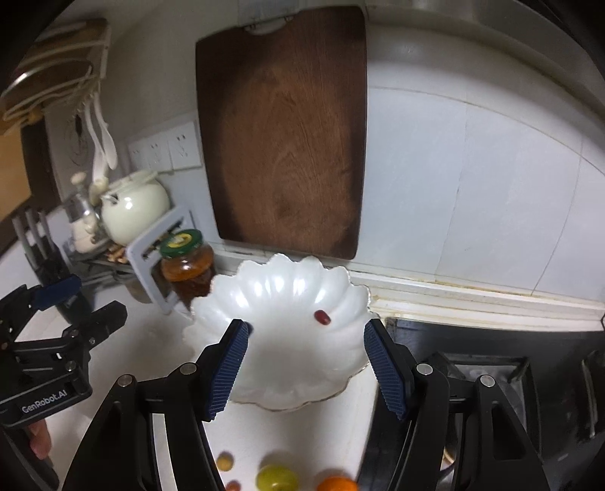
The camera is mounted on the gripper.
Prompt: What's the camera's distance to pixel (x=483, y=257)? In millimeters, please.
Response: about 324 mm

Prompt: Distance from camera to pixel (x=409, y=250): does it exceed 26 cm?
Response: yes

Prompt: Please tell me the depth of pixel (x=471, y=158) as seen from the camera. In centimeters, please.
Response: about 24.7 cm

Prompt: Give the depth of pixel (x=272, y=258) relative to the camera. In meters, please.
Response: about 0.432 m

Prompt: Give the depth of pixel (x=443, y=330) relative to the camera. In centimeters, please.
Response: about 34.4 cm

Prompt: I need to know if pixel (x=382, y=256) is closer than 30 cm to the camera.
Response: no

